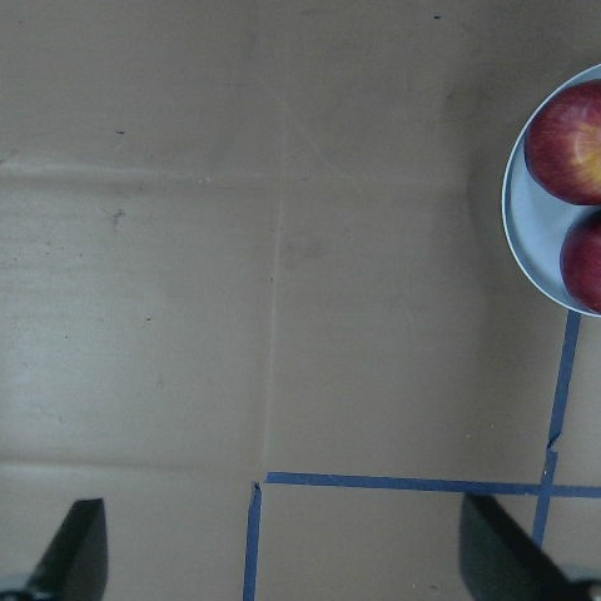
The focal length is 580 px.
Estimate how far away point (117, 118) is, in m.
0.422
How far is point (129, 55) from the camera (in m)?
0.414
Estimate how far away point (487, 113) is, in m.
0.418
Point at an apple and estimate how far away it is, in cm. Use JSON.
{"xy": [580, 137], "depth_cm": 35.4}
